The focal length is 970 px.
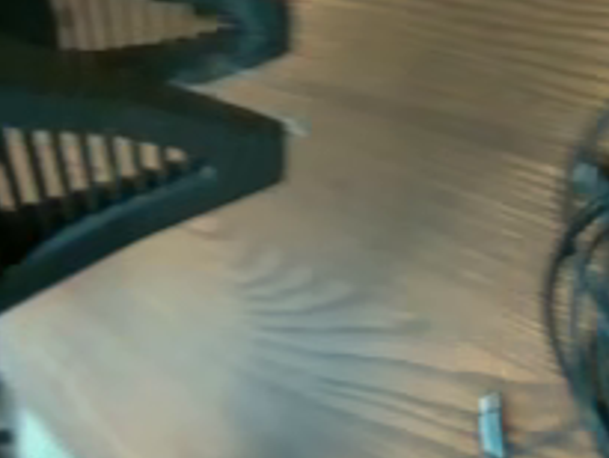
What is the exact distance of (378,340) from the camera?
17.64 inches

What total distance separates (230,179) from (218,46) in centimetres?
5.3

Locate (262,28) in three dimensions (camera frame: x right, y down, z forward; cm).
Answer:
(-0.9, -4.7, 23.2)

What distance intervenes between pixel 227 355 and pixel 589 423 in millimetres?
277

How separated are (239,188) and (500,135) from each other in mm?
199

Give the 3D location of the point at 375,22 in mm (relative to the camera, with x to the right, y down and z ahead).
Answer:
(33, -91, 432)

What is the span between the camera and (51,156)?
20.0 cm

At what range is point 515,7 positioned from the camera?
362mm

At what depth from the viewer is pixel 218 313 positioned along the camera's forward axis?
1.905 ft

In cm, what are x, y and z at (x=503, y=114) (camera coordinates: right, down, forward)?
(7.8, -4.4, 37.0)

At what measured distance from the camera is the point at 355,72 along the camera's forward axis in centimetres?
44.8

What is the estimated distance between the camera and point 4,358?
94.9 centimetres

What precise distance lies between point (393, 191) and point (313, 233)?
0.226 feet

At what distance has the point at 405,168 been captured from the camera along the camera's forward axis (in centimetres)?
42.2

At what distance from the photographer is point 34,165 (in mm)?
200

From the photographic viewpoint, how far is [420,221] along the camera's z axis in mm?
417
